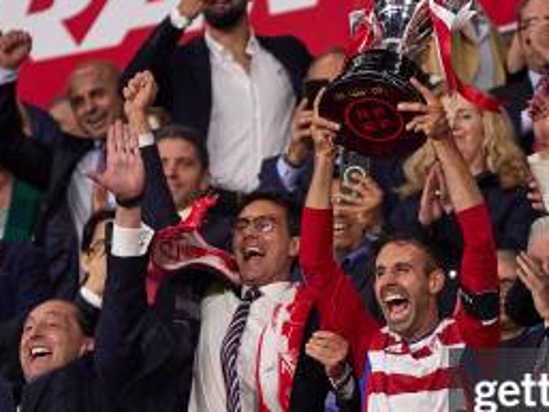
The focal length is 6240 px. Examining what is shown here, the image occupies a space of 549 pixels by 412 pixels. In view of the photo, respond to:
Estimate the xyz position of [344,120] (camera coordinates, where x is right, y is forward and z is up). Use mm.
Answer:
(185, 16393, 224)

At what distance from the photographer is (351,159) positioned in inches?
728

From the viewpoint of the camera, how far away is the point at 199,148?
63.2 ft

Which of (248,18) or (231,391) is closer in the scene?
(231,391)

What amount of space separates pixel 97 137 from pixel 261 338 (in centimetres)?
455

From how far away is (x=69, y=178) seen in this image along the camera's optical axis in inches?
836

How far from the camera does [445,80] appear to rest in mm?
16704

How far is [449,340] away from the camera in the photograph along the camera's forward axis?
51.0 feet

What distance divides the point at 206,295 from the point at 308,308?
83 cm

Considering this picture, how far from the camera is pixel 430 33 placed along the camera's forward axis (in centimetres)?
1717

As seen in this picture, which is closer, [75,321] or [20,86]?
[75,321]

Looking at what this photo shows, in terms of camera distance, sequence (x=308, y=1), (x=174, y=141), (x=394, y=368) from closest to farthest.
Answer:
1. (x=394, y=368)
2. (x=174, y=141)
3. (x=308, y=1)

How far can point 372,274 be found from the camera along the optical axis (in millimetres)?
17591

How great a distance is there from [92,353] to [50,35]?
8336mm

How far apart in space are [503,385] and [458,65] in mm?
5929

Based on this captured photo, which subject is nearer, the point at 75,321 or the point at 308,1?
the point at 75,321

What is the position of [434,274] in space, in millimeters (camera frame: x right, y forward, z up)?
(409, 15926, -174)

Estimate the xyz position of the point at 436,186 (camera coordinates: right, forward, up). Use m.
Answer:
(0.47, 18.14, 0.06)

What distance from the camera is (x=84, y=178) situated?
21243 mm

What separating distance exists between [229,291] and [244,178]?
3.69 metres

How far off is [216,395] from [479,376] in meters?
1.94

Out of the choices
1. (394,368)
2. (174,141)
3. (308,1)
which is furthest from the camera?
(308,1)

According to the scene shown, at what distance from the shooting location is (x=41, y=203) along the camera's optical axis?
2138cm
